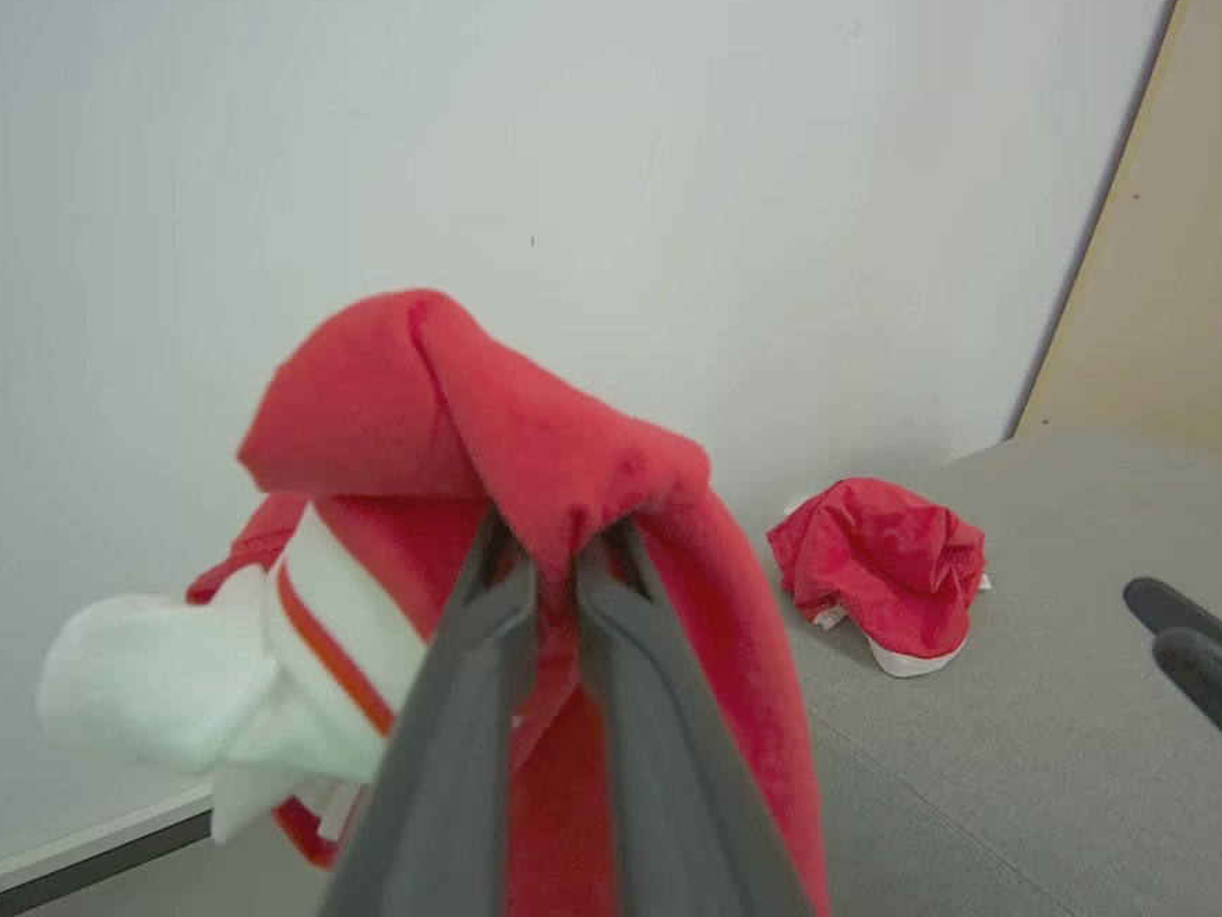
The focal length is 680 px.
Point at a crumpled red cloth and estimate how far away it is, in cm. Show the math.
Pixel: (880, 567)
Edge pixels: (847, 617), (923, 499)
Size in the image = √((923 - 847)² + (617 - 499)²) = 140 px
Physical size ≈ 11.0 cm
Distance = focal length × physical size / size in the image = 680 × 11.0 / 140 = 53.4 cm
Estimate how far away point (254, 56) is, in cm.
46.2
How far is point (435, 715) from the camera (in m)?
0.067
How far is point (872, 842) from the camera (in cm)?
45.0
